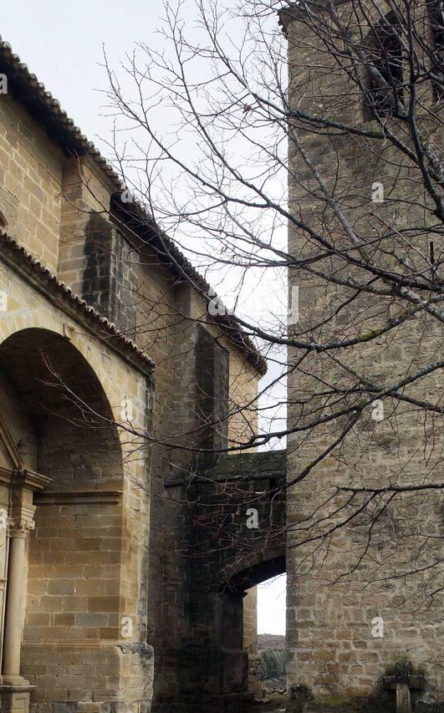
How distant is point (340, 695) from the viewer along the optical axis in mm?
11279

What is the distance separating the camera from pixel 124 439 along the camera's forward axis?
10956 mm

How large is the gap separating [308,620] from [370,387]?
7290mm

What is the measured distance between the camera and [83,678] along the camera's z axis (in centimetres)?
1015

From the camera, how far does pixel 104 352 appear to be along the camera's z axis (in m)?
10.5

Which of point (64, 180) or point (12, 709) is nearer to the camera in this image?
point (12, 709)

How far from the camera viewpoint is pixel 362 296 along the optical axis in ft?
39.9

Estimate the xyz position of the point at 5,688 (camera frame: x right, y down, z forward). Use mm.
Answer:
(-2306, 3539, 9836)

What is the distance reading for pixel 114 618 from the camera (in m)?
10.2

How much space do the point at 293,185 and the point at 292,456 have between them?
383cm

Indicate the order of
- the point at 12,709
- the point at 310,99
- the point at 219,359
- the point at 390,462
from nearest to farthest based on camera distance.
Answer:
the point at 310,99, the point at 12,709, the point at 390,462, the point at 219,359

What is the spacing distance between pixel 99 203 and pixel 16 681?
230 inches

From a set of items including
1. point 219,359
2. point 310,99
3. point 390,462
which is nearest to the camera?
point 310,99

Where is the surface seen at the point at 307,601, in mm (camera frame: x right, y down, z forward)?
(1103, 3160, 11743)

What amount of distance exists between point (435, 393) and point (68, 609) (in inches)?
203

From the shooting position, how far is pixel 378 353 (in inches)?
479

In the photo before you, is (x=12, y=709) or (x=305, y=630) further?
(x=305, y=630)

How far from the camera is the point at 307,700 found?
1145 centimetres

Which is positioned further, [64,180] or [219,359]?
[219,359]

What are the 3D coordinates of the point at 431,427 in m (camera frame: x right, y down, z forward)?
(2.75, 0.93, 11.87)

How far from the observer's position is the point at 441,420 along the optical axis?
11403 millimetres

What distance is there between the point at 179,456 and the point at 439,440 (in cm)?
612

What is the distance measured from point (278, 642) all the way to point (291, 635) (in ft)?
72.7
